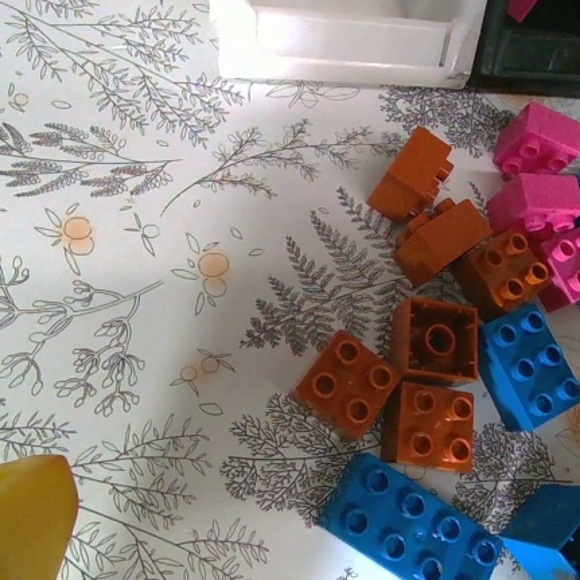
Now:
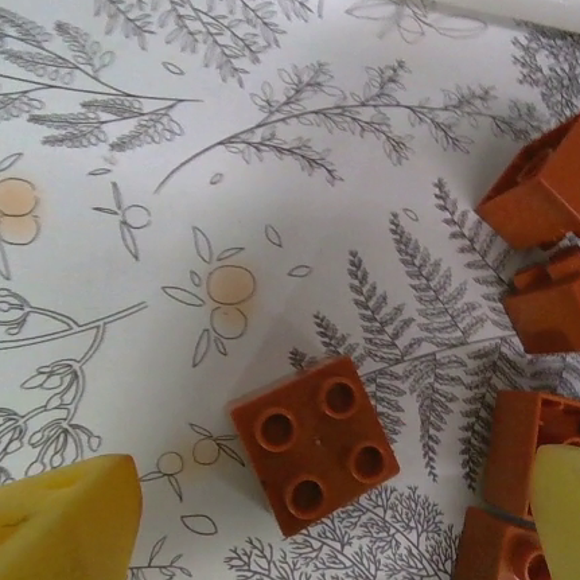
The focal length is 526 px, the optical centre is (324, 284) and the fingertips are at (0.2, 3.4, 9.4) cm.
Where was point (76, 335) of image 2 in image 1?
[122, 303]
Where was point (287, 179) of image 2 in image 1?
[240, 199]
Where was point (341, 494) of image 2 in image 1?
[299, 384]
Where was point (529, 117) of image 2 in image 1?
[396, 141]
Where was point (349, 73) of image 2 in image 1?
[272, 131]
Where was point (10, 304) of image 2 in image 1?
[82, 289]
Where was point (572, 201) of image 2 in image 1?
[414, 183]
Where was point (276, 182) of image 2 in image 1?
[234, 201]
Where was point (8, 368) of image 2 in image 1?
[85, 325]
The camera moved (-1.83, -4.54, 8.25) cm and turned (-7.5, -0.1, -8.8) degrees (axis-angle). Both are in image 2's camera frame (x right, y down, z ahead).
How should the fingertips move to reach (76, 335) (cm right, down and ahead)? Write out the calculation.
Match in image 1: (122, 303)
Lens distortion: small
Corrected for the turn = (122, 303) rotated by (7.5, 0.1, 8.8) degrees = (126, 203)
Disparity in y = 203 - 335 = -132 px
Pixels from centre = 203 - 284 = -81 px
Depth = (focal length * move down - pixels from centre * move ahead) / disparity = (526 * (-4.54) - (-81) * 8.25) / (-132) = (-2388.04 - (-668.25)) / (-132) = -1719.79 / (-132) = 13.0 cm
Right of the camera = (x - centre x) * depth / focal length = (76 - 324) * 13.0 / 526 = -6.1 cm
Down from the camera = (y - centre y) * depth / focal length = (335 - 284) * 13.0 / 526 = 1.3 cm
Offset = (right, down, depth) - fingertips = (-6.1, 1.3, 13.0) - (0.2, 3.4, 9.4) = (-6.3, -2.1, 3.6) cm
Would closing now pinch that exact spot? no
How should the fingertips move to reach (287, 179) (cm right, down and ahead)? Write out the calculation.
Match in image 1: (240, 199)
Lens distortion: small
Corrected for the turn = (240, 199) rotated by (7.5, 0.1, 8.8) degrees = (258, 114)
Disparity in y = 114 - 179 = -65 px
Pixels from centre = 114 - 284 = -170 px
Depth = (focal length * move down - pixels from centre * move ahead) / disparity = (526 * (-4.54) - (-170) * 8.25) / (-65) = (-2388.04 - (-1402.5)) / (-65) = -985.54 / (-65) = 15.2 cm
Right of the camera = (x - centre x) * depth / focal length = (287 - 324) * 15.2 / 526 = -1.1 cm
Down from the camera = (y - centre y) * depth / focal length = (179 - 284) * 15.2 / 526 = -3.0 cm
Offset = (right, down, depth) - fingertips = (-1.1, -3.0, 15.2) - (0.2, 3.4, 9.4) = (-1.3, -6.4, 5.8) cm
Would closing now pinch that exact spot? no
